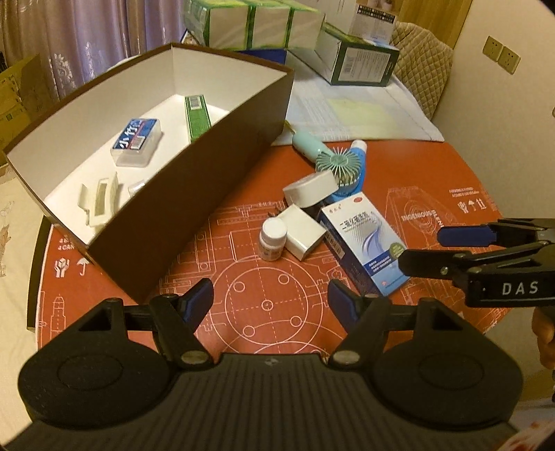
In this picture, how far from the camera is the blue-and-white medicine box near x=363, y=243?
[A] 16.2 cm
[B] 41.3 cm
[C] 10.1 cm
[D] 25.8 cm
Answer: D
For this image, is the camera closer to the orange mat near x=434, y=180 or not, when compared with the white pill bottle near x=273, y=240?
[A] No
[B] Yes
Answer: A
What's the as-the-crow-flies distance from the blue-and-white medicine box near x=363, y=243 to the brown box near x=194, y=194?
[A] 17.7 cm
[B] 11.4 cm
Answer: A
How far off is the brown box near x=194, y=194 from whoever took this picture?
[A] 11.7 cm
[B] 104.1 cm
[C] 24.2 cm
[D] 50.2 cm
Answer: C
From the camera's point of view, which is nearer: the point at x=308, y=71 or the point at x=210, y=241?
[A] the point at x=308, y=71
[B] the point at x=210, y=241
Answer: B
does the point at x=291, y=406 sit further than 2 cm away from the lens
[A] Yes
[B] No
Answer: A
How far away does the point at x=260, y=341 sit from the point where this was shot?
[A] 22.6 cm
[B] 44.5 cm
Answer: A
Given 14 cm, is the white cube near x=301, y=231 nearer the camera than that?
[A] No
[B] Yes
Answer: A
